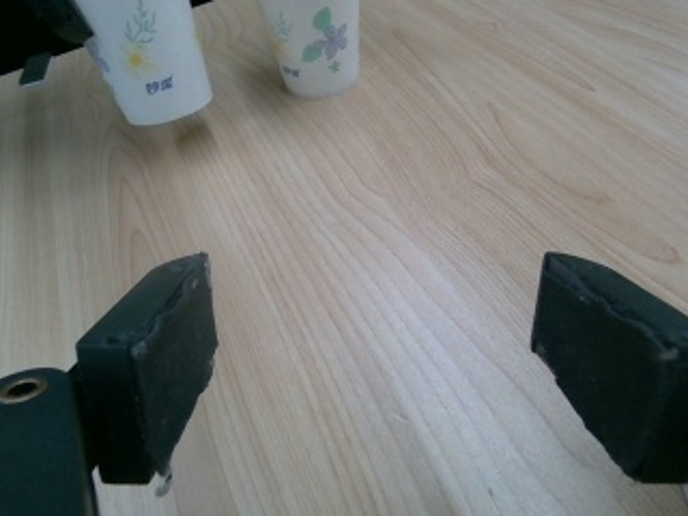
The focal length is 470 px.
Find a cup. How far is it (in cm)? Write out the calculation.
Position in the image: (142, 46)
Edge pixels: (99, 66), (197, 42)
Size in pixels = sqrt((197 - 99)^2 + (66 - 42)^2) = 101 px
Actual size ≈ 5.4 cm
Distance = focal length * actual size / size in pixels = 470 * 5.4 / 101 = 25.1 cm
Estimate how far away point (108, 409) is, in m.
0.067
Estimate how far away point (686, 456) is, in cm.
7.0
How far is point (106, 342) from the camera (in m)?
0.066
